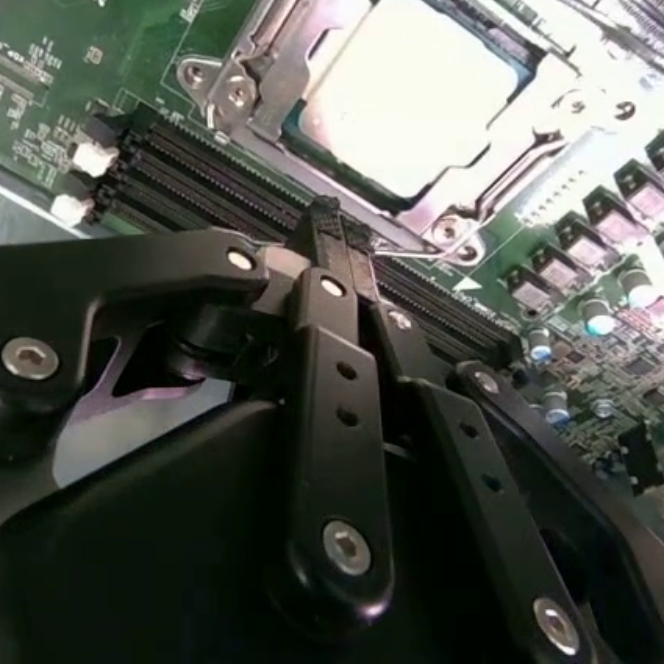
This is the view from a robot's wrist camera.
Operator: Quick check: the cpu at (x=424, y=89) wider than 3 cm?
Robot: Yes
